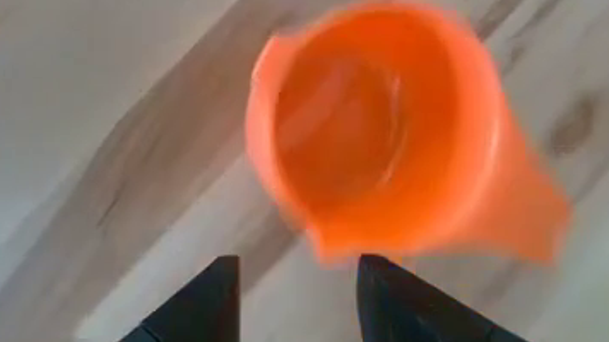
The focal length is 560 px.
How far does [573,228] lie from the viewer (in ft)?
0.94

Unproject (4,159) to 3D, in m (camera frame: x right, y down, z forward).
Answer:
(-0.111, -0.004, 0.196)

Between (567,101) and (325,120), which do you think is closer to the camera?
(325,120)

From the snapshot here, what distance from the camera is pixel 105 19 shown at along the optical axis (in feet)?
0.66

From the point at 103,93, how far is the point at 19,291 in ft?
0.27

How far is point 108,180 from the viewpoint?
0.688 ft

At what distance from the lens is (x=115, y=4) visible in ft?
0.66

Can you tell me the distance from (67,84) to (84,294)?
0.271 ft

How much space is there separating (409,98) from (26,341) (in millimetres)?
183

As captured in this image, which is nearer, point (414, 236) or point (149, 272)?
point (414, 236)

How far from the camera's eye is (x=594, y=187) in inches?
11.27

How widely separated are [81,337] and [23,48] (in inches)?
4.51

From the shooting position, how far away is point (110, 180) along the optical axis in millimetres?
210

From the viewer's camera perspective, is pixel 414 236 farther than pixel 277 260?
No

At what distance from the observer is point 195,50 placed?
213 millimetres

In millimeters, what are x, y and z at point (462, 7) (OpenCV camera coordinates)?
(68, -70, 248)

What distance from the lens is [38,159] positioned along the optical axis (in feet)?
0.66

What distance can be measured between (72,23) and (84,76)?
0.02m

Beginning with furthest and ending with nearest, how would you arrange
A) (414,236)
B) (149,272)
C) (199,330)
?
(149,272) → (414,236) → (199,330)

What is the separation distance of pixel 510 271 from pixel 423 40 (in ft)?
0.44

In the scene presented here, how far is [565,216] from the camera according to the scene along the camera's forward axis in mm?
229

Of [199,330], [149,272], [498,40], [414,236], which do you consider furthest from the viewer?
[498,40]

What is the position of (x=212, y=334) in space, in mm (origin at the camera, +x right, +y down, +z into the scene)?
(-12, 21, 71)
